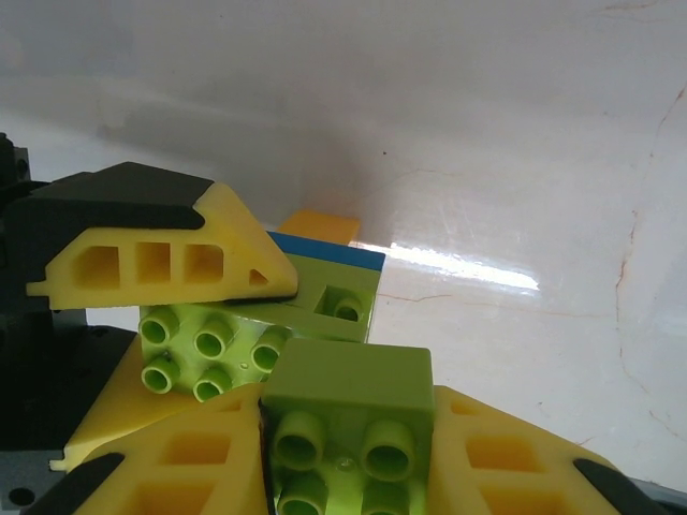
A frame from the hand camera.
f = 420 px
What depth does the camera see the long brick @ (209,348) at? Tell me briefly.
Answer:
I'd estimate 11.4 centimeters.
What depth does the camera see the spot at (430,475) at? Tell me briefly.
Answer:
I'd estimate 6.8 centimeters.
What depth does the camera see the small square lime lego brick @ (349,387) at? Tell me briefly.
Answer:
I'd estimate 7.8 centimeters.
What depth does the camera see the spot at (520,49) at? Tell me briefly.
Answer:
I'd estimate 16.5 centimeters.
What depth does the camera see the spot at (169,215) at? Tell me briefly.
Answer:
I'd estimate 9.9 centimeters.
